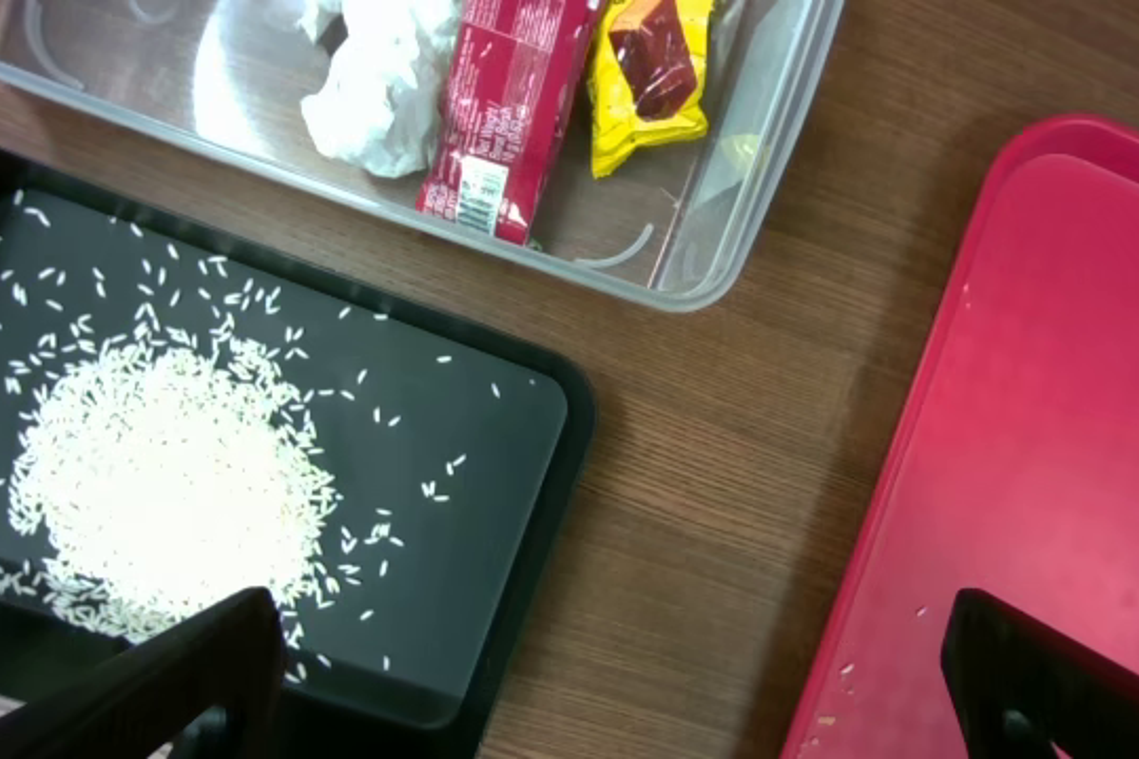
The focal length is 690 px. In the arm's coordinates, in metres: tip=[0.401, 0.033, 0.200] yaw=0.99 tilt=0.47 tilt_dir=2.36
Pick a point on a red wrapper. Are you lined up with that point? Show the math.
Red wrapper: pixel (517, 72)
Going straight down, the gripper lands at: (570, 459)
Offset right in the picture: about -0.021 m
Offset up in the picture: about 0.147 m
Picture right, in the arm's axes = (cos(yaw), sin(yaw)) = (cos(0.99), sin(0.99)) = (0.549, 0.836)
Picture up, in the arm's axes = (-sin(yaw), cos(yaw)) = (-0.836, 0.549)
Move = offset right * picture right + offset up * picture up = -0.021 * (0.549, 0.836) + 0.147 * (-0.836, 0.549) = (-0.134, 0.063) m
Target = tip + move = (0.401, 0.033) + (-0.134, 0.063) = (0.267, 0.096) m
Length of the move = sqrt((-0.134)^2 + 0.063^2) = 0.148 m
Lined up (within 0.02 m)? 0.148 >= 0.02, so no
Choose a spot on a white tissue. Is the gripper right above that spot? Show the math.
White tissue: pixel (372, 117)
Going straight down, the gripper lands at: (570, 459)
Offset right in the picture: about -0.071 m
Offset up in the picture: about 0.127 m
Picture right, in the arm's axes = (cos(yaw), sin(yaw)) = (cos(0.99), sin(0.99)) = (0.549, 0.836)
Picture up, in the arm's axes = (-sin(yaw), cos(yaw)) = (-0.836, 0.549)
Move = offset right * picture right + offset up * picture up = -0.071 * (0.549, 0.836) + 0.127 * (-0.836, 0.549) = (-0.145, 0.010) m
Target = tip + move = (0.401, 0.033) + (-0.145, 0.010) = (0.256, 0.043) m
Length of the move = sqrt((-0.145)^2 + 0.010^2) = 0.145 m
Lined up (within 0.02 m)? 0.145 >= 0.02, so no
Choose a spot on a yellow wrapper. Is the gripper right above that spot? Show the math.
Yellow wrapper: pixel (648, 70)
Going straight down, the gripper lands at: (570, 459)
Offset right in the picture: about 0.028 m
Offset up in the picture: about 0.154 m
Picture right, in the arm's axes = (cos(yaw), sin(yaw)) = (cos(0.99), sin(0.99)) = (0.549, 0.836)
Picture up, in the arm's axes = (-sin(yaw), cos(yaw)) = (-0.836, 0.549)
Move = offset right * picture right + offset up * picture up = 0.028 * (0.549, 0.836) + 0.154 * (-0.836, 0.549) = (-0.113, 0.108) m
Target = tip + move = (0.401, 0.033) + (-0.113, 0.108) = (0.288, 0.141) m
Length of the move = sqrt((-0.113)^2 + 0.108^2) = 0.156 m
Lined up (within 0.02 m)? 0.156 >= 0.02, so no
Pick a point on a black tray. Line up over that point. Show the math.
Black tray: pixel (15, 654)
Going straight down, the gripper lands at: (570, 459)
Offset right in the picture: about -0.222 m
Offset up in the picture: about -0.077 m
Picture right, in the arm's axes = (cos(yaw), sin(yaw)) = (cos(0.99), sin(0.99)) = (0.549, 0.836)
Picture up, in the arm's axes = (-sin(yaw), cos(yaw)) = (-0.836, 0.549)
Move = offset right * picture right + offset up * picture up = -0.222 * (0.549, 0.836) + (-0.077) * (-0.836, 0.549) = (-0.058, -0.228) m
Target = tip + move = (0.401, 0.033) + (-0.058, -0.228) = (0.343, -0.195) m
Length of the move = sqrt((-0.058)^2 + (-0.228)^2) = 0.235 m
Lined up before moving (within 0.02 m)? 0.235 >= 0.02, so no
